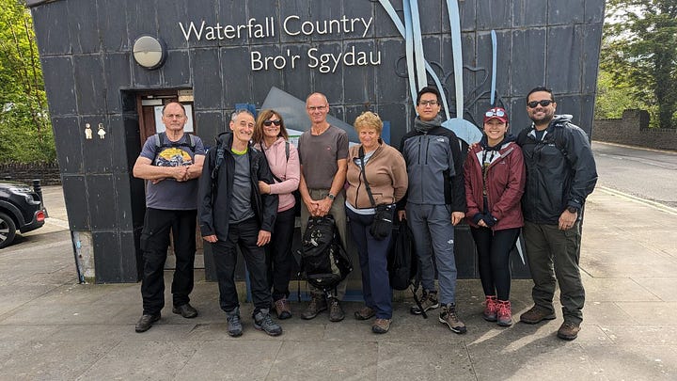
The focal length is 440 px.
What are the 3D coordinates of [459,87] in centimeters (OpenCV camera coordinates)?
(123, -104, 450)

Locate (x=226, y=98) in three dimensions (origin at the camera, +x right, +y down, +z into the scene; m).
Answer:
(-1.21, -0.99, 4.79)

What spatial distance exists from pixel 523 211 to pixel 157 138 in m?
3.19

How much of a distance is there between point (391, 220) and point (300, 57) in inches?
83.5

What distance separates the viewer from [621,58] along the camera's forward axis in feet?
84.1

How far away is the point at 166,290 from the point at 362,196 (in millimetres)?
2714

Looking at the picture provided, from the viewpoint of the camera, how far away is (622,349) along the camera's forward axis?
10.8 feet

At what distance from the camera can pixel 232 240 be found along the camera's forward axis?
3.72 meters

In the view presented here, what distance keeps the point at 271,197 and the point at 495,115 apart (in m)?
1.94

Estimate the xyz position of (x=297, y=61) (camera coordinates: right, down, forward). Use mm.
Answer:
(-430, -1354, 4664)

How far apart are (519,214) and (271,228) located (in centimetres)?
207

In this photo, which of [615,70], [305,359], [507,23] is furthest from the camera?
[615,70]

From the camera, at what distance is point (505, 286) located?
3.76m

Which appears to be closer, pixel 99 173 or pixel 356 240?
pixel 356 240

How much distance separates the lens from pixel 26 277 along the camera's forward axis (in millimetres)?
5703

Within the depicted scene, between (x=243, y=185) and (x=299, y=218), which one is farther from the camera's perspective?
(x=299, y=218)

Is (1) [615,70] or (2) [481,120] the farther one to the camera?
(1) [615,70]

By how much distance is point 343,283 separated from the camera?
4.09 m

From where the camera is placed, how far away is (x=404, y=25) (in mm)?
4484

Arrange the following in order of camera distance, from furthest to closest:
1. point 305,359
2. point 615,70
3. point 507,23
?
point 615,70 > point 507,23 > point 305,359

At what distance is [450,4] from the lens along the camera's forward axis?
439cm

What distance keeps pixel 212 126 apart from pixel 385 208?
2.31 metres

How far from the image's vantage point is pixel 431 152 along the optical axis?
12.0 feet
